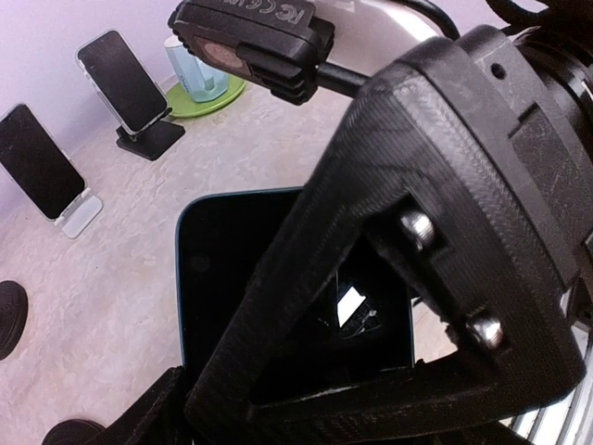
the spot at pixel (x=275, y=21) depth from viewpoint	8.3 centimeters
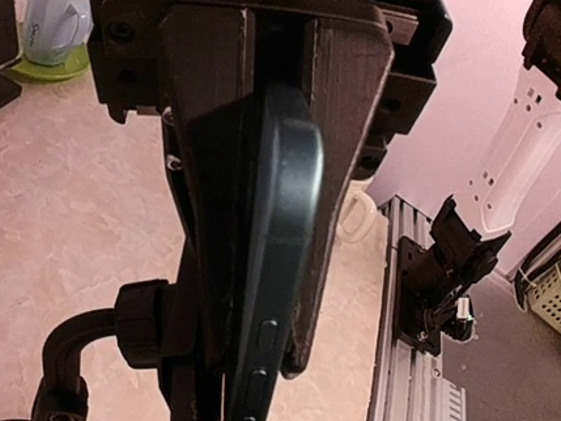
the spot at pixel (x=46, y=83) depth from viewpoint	51.0 centimeters
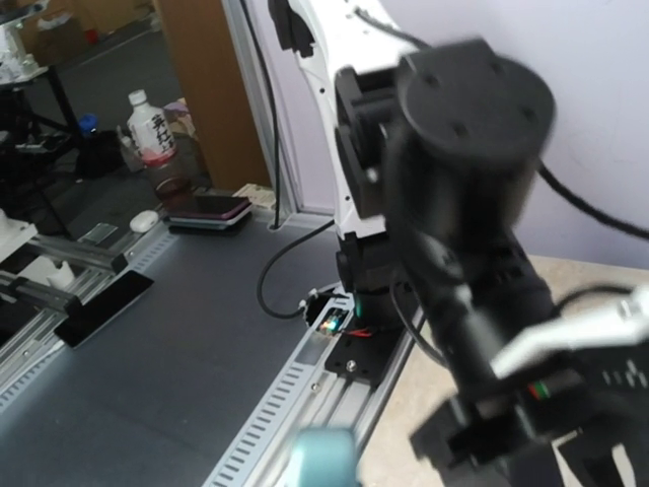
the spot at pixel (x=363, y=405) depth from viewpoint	53.9 centimeters
